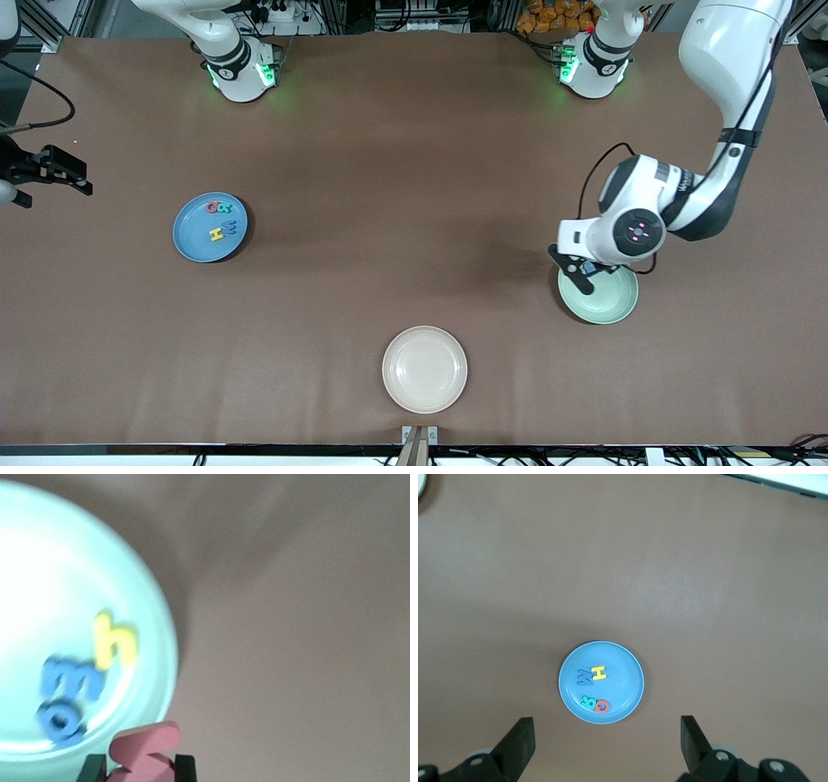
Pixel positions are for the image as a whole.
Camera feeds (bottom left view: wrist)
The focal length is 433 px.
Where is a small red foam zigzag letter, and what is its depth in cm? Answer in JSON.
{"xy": [141, 771], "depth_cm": 14.9}
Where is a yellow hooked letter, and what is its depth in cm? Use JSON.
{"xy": [112, 642], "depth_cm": 25.6}
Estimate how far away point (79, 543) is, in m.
0.233
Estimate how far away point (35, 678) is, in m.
0.271
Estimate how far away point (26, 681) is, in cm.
27.1
